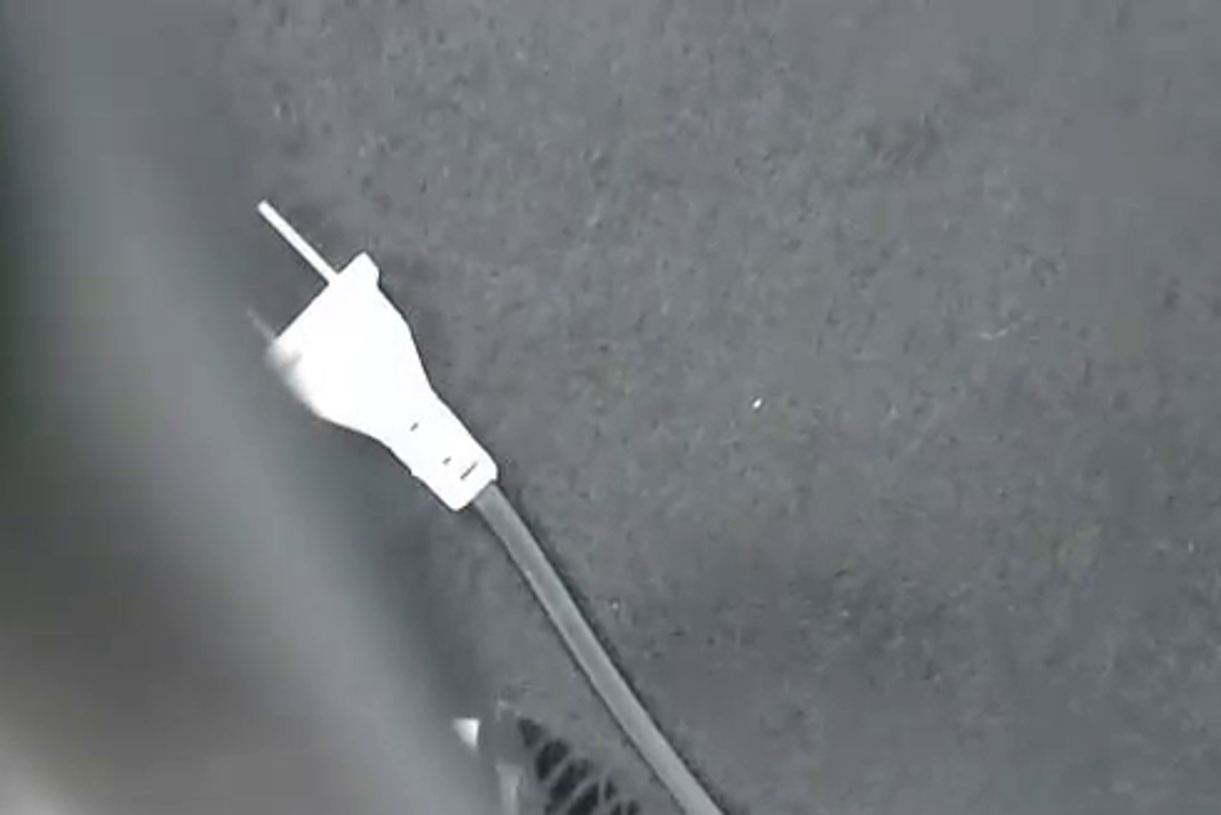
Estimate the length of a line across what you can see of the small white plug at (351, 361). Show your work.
Physical span ~ 2.0 cm
Edge pixels: (298, 394), (407, 328)
Span in pixels = sqrt((407 - 298)**2 + (394 - 328)**2) = 127 px
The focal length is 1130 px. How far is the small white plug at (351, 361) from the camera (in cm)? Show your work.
Depth = focal length * physical span / span in pixels = 1130 * 2.0 / 127 = 17.8 cm
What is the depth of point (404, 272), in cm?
17.5
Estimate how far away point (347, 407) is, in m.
0.177
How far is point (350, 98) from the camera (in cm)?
17.1
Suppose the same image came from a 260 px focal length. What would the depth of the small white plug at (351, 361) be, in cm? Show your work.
Depth = focal length * physical span / span in pixels = 260 * 2.0 / 127 = 4.1 cm
